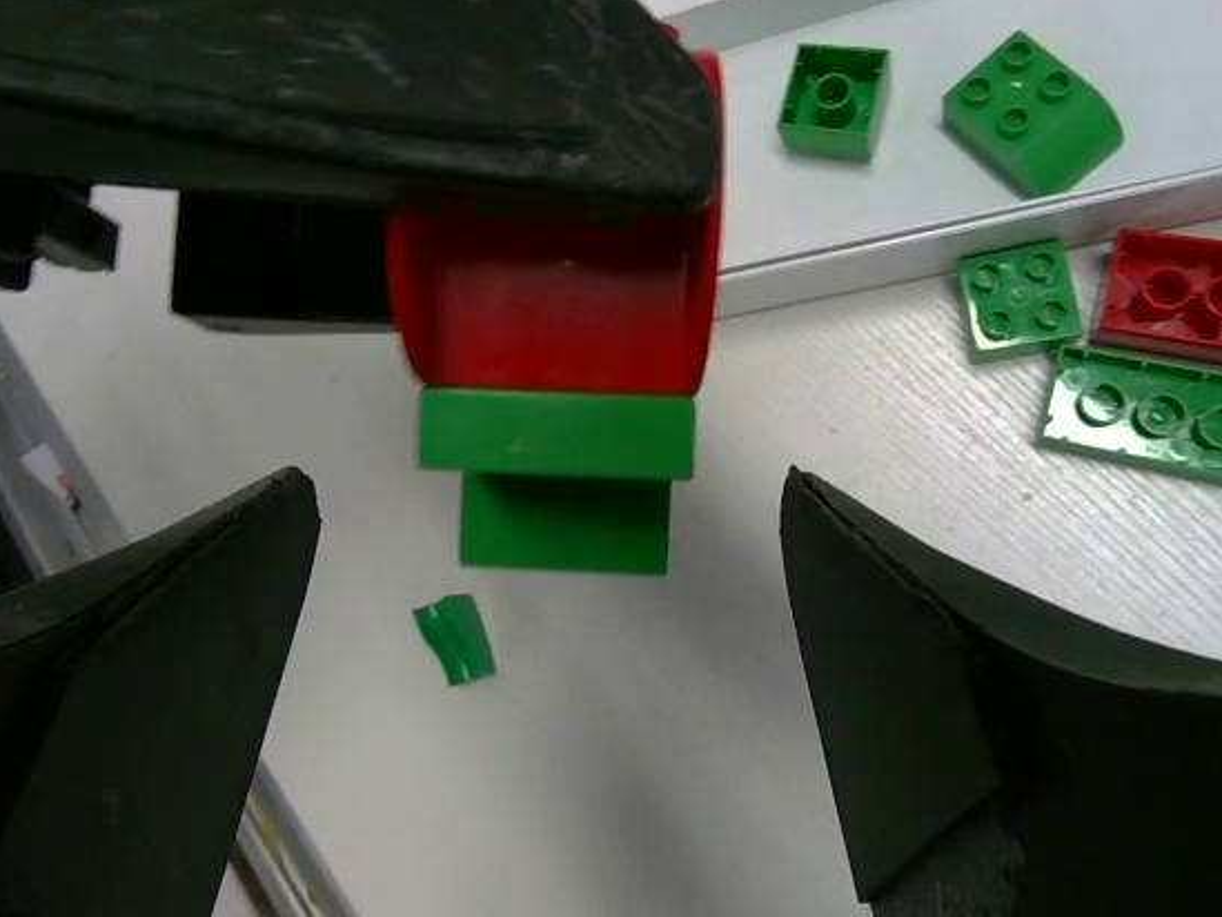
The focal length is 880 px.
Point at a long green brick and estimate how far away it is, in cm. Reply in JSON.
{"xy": [1174, 419], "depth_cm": 26.3}
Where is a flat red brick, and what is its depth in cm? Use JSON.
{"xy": [1203, 288], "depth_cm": 25.7}
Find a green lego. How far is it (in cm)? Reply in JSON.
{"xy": [553, 432], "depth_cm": 9.3}
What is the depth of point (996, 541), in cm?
28.2
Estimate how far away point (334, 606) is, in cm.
37.1
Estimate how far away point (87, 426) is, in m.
0.446
